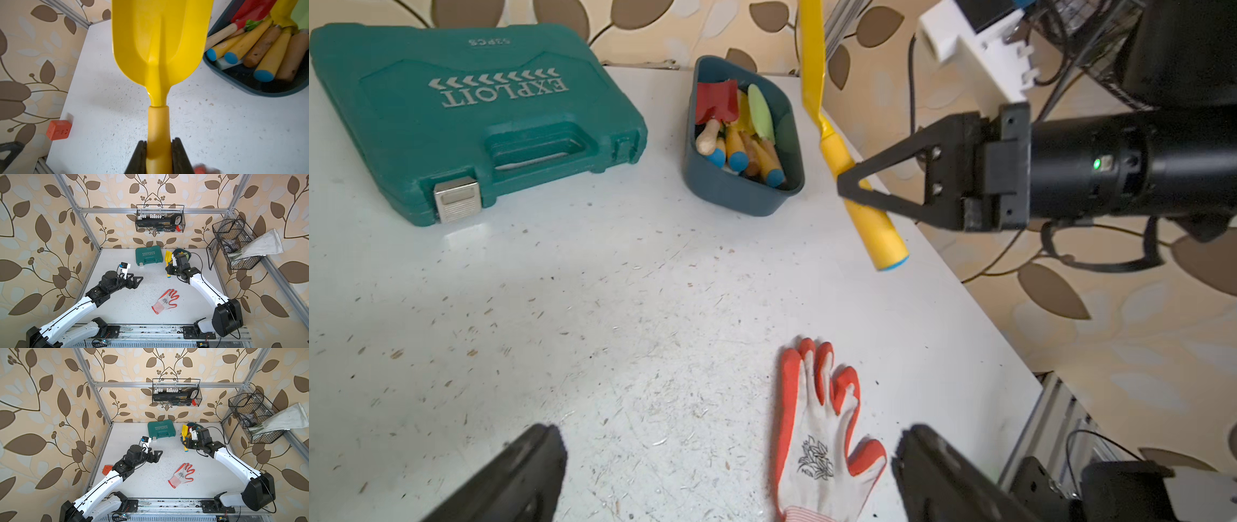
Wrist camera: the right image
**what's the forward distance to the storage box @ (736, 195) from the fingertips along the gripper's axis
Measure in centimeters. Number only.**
36.7

